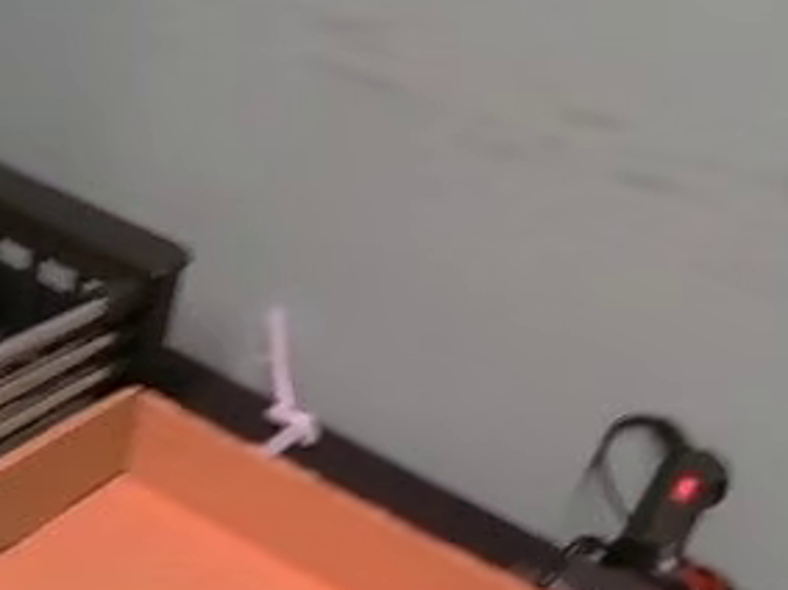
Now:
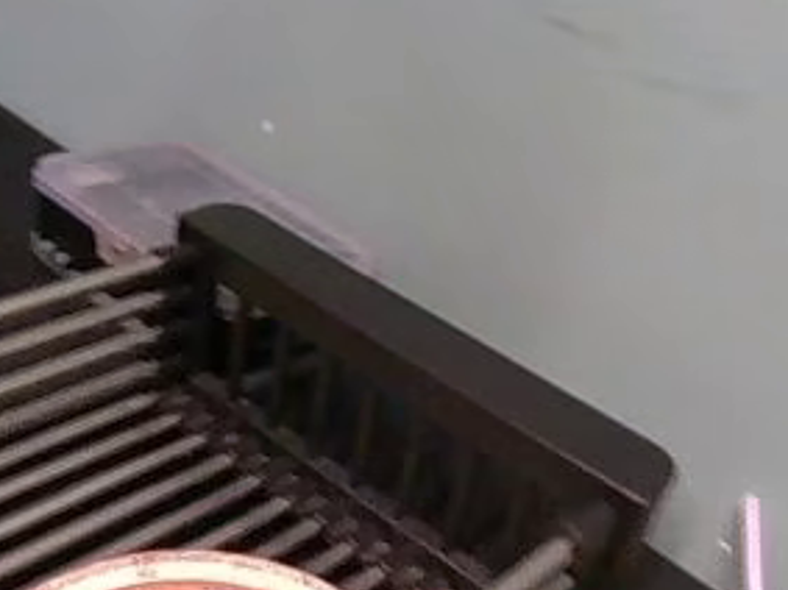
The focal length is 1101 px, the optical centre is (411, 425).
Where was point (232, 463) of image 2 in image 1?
out of view
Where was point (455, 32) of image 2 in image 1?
out of view
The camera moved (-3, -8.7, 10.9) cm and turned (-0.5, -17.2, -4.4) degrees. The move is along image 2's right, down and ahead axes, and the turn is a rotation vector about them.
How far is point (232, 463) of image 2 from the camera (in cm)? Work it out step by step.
Same point in image 1: out of view, so can't triangulate
Estimated depth ~ 42.6 cm
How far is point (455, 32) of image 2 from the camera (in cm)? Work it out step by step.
Same point in image 1: out of view, so can't triangulate
Estimated depth ~ 45.0 cm
